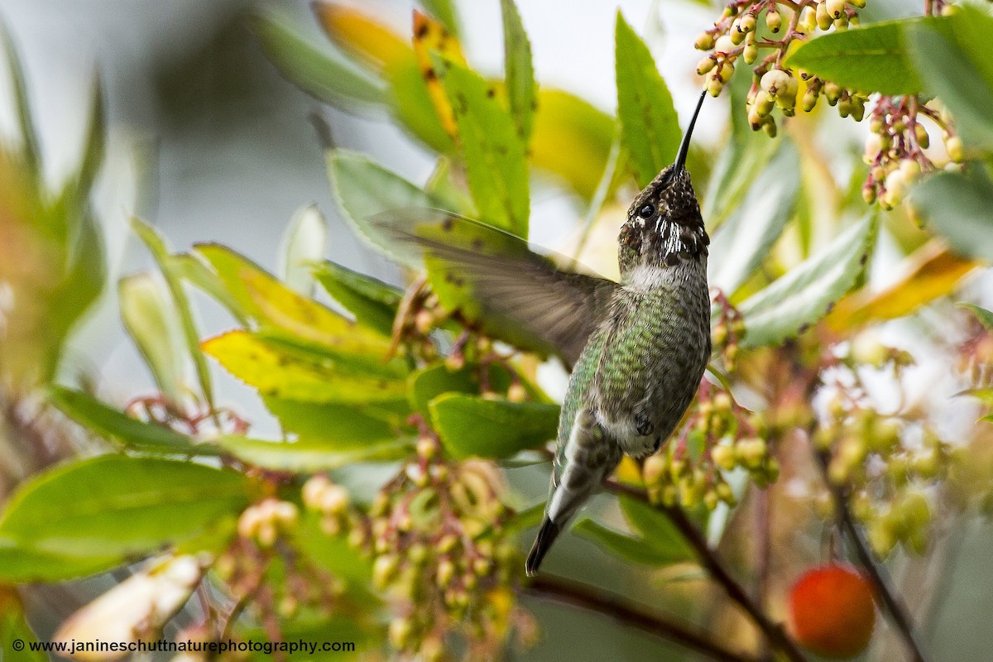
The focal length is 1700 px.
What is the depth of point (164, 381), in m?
0.406
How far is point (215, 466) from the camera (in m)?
0.369
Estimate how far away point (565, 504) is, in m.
0.330
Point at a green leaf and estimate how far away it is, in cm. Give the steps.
Pixel: (306, 370)
Opposite edges: (204, 350), (405, 388)
Apparent size = sqrt((405 - 204)^2 + (388 - 350)^2) = 205 px
Physical size: about 4.1 cm
Depth = focal length * physical size / apparent size = 1700 * 4.1 / 205 = 34.0 cm
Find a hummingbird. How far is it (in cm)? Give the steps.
Pixel: (610, 334)
Opposite edges: (534, 573), (705, 93)
Apparent size = sqrt((705 - 534)^2 + (573 - 93)^2) = 510 px
Physical size: about 10.1 cm
Depth = focal length * physical size / apparent size = 1700 * 10.1 / 510 = 33.7 cm
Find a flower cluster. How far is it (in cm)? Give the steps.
Pixel: (880, 456)
Opposite edges: (853, 342), (904, 547)
Apparent size = sqrt((904 - 853)^2 + (547 - 342)^2) = 211 px
Physical size: about 4.3 cm
Depth = focal length * physical size / apparent size = 1700 * 4.3 / 211 = 34.6 cm
